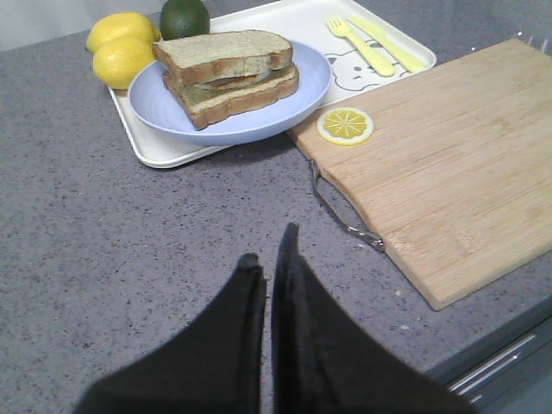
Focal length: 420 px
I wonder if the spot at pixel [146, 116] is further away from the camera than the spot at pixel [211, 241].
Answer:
yes
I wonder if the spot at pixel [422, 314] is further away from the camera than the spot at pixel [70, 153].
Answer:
no
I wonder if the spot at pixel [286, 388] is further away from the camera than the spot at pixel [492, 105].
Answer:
no
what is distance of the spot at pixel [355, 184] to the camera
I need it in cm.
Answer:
38.0 cm
